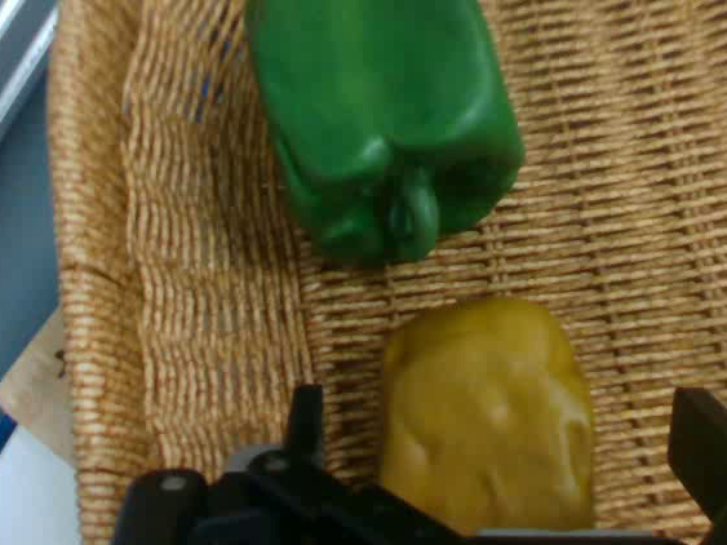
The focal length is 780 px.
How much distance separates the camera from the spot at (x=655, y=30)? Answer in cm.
That's 25.0 centimetres.

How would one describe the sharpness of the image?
Soft and slightly blurry

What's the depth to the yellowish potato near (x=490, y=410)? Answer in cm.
It's about 18.5 centimetres away.

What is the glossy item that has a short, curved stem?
A green bell pepper

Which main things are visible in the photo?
Green pepper, lumpy yellowish object, woven basket, black gripper parts

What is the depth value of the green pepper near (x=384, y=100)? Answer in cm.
That's 18.8 centimetres.

